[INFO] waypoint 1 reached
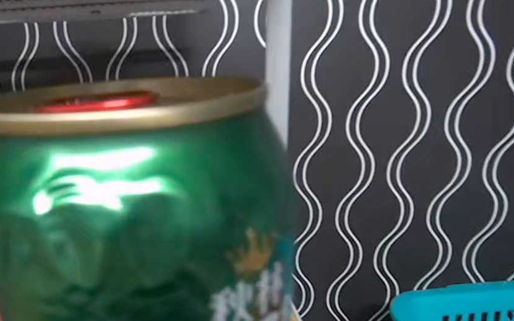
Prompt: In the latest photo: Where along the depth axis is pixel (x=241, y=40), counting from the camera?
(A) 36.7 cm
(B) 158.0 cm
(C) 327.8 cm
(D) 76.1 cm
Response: A

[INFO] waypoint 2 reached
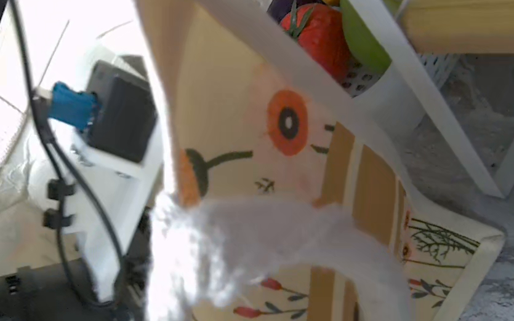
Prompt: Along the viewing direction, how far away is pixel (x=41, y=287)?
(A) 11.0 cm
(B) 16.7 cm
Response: B

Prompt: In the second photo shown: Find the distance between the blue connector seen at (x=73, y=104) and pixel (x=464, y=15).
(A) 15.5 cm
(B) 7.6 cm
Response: A

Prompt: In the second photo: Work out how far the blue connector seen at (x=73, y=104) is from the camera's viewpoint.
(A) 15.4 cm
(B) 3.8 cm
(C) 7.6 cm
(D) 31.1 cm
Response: A

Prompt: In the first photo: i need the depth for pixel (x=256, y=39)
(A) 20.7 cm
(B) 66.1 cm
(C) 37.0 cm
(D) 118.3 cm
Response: C

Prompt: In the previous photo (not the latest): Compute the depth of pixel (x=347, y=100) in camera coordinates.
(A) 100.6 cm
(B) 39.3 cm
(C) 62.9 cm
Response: B

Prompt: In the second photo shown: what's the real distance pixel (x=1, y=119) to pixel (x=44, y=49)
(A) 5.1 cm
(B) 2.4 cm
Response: A

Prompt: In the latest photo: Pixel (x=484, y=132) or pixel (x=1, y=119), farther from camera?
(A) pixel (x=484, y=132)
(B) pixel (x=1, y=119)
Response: A

